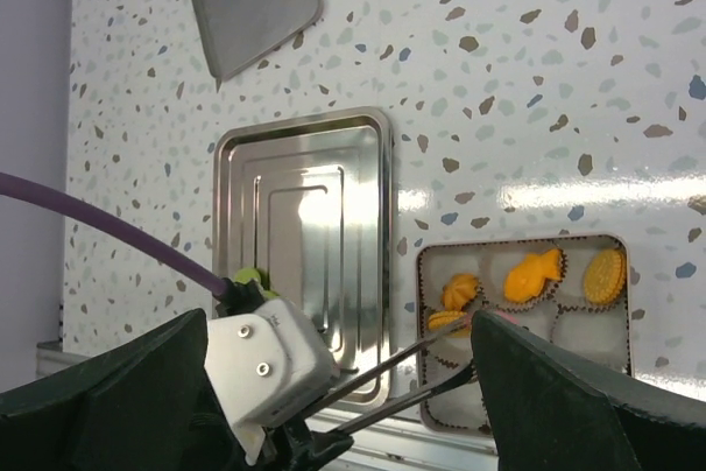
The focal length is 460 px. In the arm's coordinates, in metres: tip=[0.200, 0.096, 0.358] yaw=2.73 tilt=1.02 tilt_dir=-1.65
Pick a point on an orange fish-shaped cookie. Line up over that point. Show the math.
Orange fish-shaped cookie: pixel (523, 285)
Where the gripper would land: (504, 300)
Error right in the image ~ 0.019 m
Error up in the image ~ 0.015 m
Image right, in the arm's axes = (cos(yaw), sin(yaw)) = (cos(2.73), sin(2.73)) = (-0.916, 0.400)
Image up, in the arm's axes = (-sin(yaw), cos(yaw)) = (-0.400, -0.916)
Move = error right * image right + error up * image up = 0.019 * (-0.916, 0.400) + 0.015 * (-0.400, -0.916) = (-0.023, -0.006) m
Target = tip + move = (0.200, 0.096) + (-0.023, -0.006) = (0.177, 0.090) m
Length of the move = sqrt((-0.023)**2 + (-0.006)**2) = 0.024 m
Lined up before moving (within 0.02 m)? 0.024 >= 0.02, so no
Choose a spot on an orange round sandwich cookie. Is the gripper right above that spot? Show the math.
Orange round sandwich cookie: pixel (604, 282)
Where the gripper would land: (504, 300)
Error right in the image ~ 0.085 m
Error up in the image ~ 0.016 m
Image right, in the arm's axes = (cos(yaw), sin(yaw)) = (cos(2.73), sin(2.73)) = (-0.916, 0.400)
Image up, in the arm's axes = (-sin(yaw), cos(yaw)) = (-0.400, -0.916)
Move = error right * image right + error up * image up = 0.085 * (-0.916, 0.400) + 0.016 * (-0.400, -0.916) = (-0.084, 0.019) m
Target = tip + move = (0.200, 0.096) + (-0.084, 0.019) = (0.116, 0.115) m
Length of the move = sqrt((-0.084)**2 + 0.019**2) = 0.086 m
Lined up (within 0.02 m)? 0.086 >= 0.02, so no
